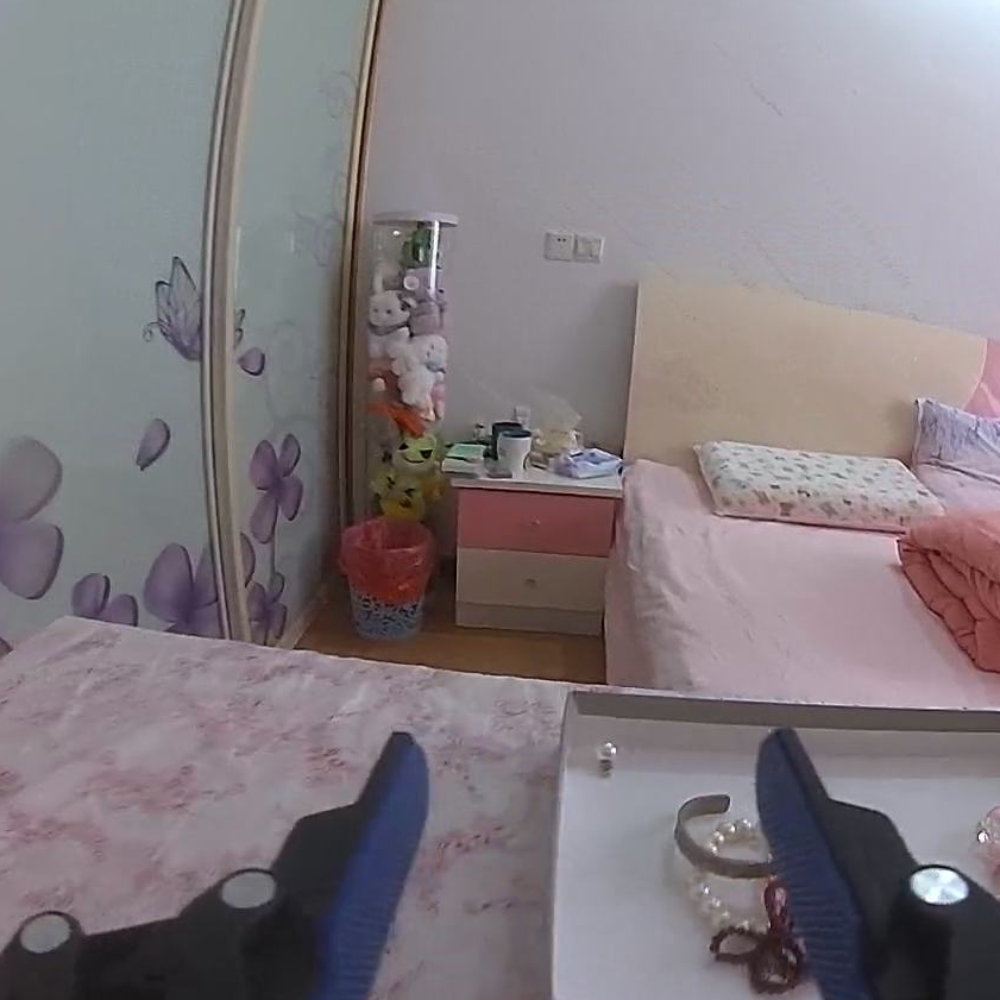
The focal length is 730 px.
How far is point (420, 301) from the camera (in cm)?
192.6
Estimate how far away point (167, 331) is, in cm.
113.9
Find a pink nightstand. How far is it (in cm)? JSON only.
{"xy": [534, 541], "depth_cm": 201.7}
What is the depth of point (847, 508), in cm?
181.8
